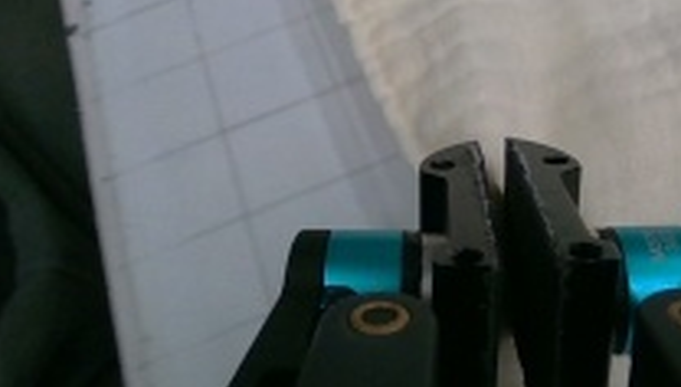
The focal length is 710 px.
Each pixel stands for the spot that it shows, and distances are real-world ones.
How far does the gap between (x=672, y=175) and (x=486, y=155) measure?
0.033 m

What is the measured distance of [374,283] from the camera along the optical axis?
0.084 m

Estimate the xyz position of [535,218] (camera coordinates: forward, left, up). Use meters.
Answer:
(0.085, -0.024, -0.003)

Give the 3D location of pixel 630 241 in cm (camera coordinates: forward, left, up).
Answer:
(7.9, -3.4, -0.6)

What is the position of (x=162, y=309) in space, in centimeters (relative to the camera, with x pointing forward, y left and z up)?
(12.9, 3.1, -2.0)

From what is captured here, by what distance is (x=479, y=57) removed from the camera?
13.7cm

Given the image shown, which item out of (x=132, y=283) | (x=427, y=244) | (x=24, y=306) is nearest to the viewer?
(x=427, y=244)

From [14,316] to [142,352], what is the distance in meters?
0.135

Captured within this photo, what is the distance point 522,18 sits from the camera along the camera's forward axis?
5.46 inches

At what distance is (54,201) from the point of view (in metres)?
0.270

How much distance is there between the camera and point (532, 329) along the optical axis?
0.085 meters

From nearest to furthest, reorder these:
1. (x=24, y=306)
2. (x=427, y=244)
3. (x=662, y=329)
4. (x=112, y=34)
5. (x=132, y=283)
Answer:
(x=662, y=329)
(x=427, y=244)
(x=132, y=283)
(x=112, y=34)
(x=24, y=306)

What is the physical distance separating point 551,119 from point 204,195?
2.61 inches

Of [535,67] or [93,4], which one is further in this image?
[93,4]

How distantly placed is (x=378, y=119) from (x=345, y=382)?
3.19 inches

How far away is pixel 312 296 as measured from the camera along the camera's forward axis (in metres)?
0.083

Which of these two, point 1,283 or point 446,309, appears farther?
point 1,283

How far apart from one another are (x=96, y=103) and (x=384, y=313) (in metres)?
0.104

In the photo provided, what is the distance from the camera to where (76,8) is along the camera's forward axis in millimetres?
168

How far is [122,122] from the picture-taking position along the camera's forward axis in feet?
0.492

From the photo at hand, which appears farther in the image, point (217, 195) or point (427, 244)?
point (217, 195)

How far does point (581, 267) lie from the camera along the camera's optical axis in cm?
7.4

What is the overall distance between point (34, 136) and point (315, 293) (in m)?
0.229
